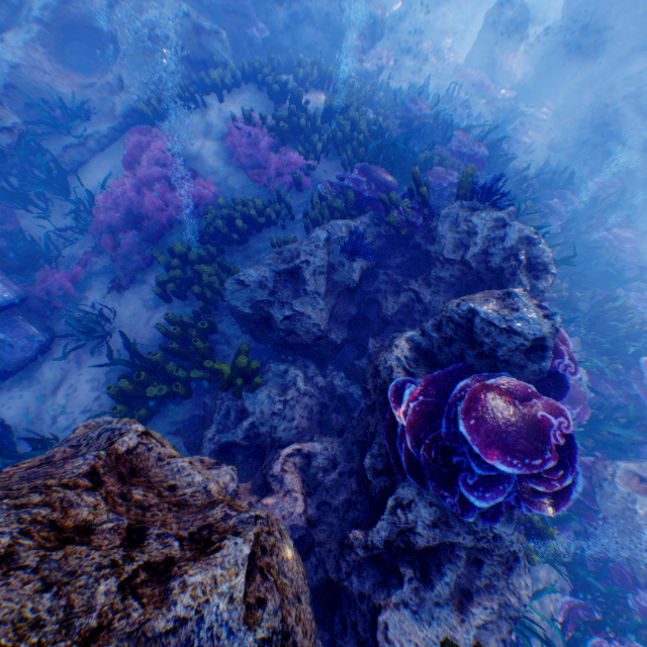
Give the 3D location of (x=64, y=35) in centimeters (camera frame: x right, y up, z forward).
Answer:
(-681, 755, 849)

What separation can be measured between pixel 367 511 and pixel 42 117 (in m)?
10.7

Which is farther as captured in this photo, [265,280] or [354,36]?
[354,36]

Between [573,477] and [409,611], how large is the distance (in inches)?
73.5

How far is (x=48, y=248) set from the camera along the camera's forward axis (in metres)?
7.43

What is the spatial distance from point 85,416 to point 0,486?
4.88m

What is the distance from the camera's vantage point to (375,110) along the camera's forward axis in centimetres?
1059

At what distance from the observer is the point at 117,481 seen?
155 centimetres

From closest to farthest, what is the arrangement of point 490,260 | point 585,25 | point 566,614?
point 490,260, point 566,614, point 585,25

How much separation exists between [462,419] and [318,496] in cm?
180

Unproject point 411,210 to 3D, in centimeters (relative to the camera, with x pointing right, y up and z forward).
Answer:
(148, 189, 542)

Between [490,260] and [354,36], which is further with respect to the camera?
[354,36]

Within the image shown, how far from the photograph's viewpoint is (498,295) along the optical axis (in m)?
3.60

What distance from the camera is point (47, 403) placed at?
5.70 m

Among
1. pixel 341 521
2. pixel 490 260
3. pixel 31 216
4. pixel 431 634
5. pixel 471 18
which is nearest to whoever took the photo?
pixel 431 634

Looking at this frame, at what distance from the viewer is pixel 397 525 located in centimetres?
262

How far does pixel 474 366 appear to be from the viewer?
11.3 feet

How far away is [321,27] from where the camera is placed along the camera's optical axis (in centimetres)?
1183

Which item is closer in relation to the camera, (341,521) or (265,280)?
(341,521)

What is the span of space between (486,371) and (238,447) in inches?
128

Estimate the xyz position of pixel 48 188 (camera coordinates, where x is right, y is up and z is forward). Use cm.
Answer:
(-637, 312, 748)

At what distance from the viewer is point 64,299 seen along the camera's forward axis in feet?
23.4

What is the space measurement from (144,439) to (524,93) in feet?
73.3
